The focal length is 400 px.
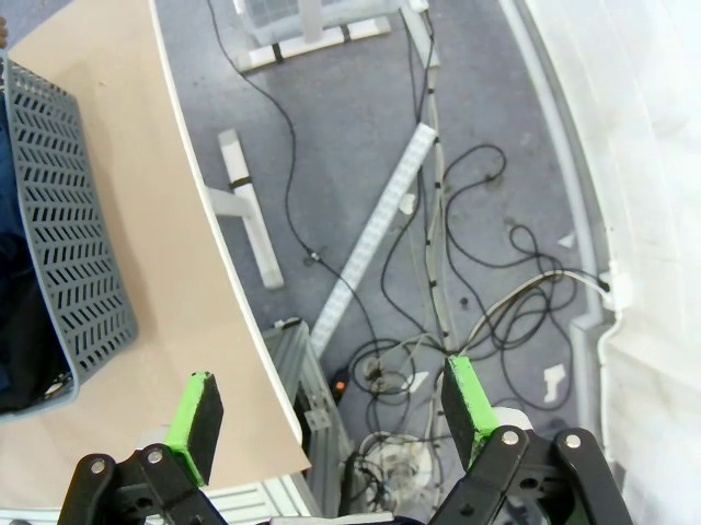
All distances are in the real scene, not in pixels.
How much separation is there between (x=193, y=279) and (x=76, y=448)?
288 mm

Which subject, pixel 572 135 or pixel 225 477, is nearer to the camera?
pixel 225 477

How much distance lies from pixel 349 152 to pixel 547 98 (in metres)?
0.709

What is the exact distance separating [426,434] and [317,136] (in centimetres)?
106.6

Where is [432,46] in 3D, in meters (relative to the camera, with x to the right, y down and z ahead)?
(0.267, -0.746, 1.141)

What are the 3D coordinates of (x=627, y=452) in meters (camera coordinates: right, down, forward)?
(0.995, 0.641, 1.084)

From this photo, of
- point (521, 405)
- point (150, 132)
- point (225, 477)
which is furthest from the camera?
point (521, 405)

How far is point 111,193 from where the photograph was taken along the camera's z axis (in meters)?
0.338

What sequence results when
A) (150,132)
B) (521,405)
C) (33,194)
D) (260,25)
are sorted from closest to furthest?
1. (33,194)
2. (150,132)
3. (260,25)
4. (521,405)

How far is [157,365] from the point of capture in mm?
363

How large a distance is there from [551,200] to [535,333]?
45.8 cm

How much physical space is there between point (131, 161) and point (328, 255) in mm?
908

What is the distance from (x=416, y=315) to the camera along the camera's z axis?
125.7 centimetres

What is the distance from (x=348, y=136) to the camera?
1.184 m

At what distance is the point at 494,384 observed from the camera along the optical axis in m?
1.294

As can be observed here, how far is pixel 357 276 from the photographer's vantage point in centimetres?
123.1

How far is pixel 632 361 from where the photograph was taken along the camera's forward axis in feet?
3.311

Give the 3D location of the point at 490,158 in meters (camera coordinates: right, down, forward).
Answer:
(0.450, -0.374, 1.197)

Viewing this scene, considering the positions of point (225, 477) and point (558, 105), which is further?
point (558, 105)

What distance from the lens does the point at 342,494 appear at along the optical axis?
831 millimetres

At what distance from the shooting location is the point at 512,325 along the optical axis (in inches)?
49.91

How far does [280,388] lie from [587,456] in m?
0.331

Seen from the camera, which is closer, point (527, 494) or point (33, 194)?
point (527, 494)
